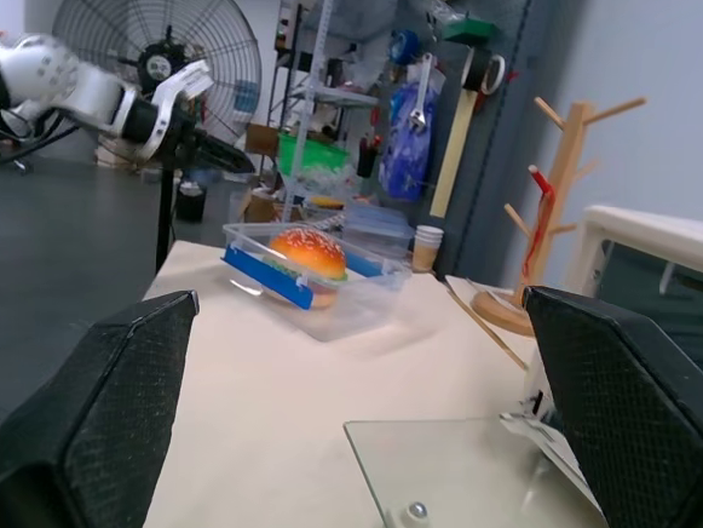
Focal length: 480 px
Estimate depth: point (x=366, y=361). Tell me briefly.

Somewhere near 45.6 cm.

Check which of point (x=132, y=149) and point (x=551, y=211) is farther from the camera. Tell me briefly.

Looks like point (x=551, y=211).

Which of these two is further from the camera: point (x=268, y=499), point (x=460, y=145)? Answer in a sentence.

Point (x=460, y=145) is more distant.

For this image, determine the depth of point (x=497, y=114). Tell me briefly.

About 98.9 cm from the camera.

